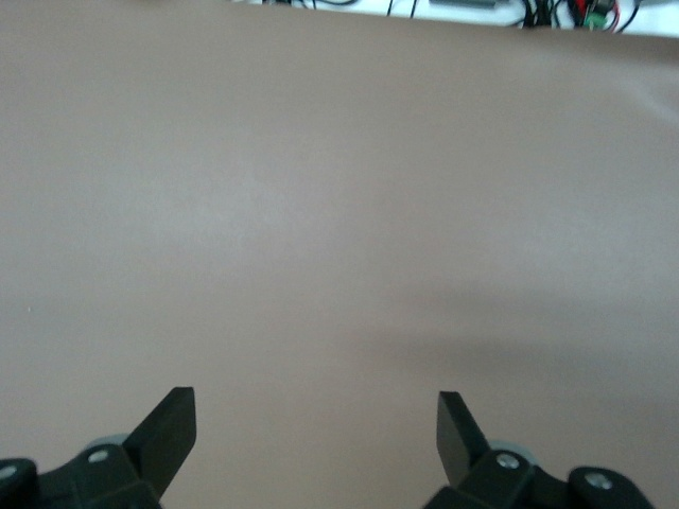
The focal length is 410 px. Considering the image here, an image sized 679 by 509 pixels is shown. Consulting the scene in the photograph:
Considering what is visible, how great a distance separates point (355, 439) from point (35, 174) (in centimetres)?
62.1

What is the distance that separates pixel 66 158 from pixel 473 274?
2.063ft

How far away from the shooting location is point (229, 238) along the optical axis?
60.6 cm

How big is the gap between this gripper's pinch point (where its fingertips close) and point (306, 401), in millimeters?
466

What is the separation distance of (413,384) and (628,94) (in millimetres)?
523

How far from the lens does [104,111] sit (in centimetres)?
60.8

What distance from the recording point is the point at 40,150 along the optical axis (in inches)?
24.07

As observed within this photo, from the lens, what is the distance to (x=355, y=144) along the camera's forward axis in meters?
0.599

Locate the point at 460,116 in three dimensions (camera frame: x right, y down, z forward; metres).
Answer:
(0.172, -0.208, 0.595)

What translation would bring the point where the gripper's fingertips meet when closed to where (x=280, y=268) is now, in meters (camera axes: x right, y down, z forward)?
(-0.081, -0.048, 0.440)

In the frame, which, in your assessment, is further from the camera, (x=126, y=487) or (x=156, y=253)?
(x=156, y=253)

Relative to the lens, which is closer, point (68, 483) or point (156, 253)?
point (68, 483)

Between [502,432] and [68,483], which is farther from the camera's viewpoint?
[502,432]

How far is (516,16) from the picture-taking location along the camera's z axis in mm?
590

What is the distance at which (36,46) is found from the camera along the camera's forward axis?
609 mm

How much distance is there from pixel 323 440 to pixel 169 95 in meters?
0.559

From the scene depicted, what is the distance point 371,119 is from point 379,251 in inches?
7.62

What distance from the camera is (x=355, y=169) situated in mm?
600

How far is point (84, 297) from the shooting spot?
612 mm

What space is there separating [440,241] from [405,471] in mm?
342

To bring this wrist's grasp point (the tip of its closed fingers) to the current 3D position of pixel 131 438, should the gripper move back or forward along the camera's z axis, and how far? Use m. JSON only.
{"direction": "back", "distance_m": 0.048}

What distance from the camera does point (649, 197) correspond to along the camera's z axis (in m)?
0.590

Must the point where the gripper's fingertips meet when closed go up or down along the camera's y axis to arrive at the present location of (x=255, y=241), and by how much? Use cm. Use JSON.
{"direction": "up", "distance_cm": 8.8}

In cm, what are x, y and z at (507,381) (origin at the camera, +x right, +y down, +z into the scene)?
(24.1, 17.8, 59.7)

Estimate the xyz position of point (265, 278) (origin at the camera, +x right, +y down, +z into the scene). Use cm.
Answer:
(-11.3, 2.8, 60.5)
